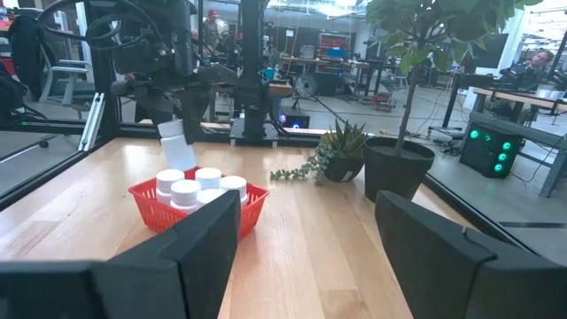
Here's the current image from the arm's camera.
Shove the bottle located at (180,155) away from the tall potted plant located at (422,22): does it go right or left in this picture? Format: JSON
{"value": "left"}
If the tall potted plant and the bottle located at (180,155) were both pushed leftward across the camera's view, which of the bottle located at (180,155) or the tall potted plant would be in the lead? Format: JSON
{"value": "the bottle"}
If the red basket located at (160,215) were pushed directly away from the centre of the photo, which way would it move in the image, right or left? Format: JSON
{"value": "left"}
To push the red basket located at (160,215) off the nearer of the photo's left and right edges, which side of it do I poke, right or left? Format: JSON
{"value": "right"}
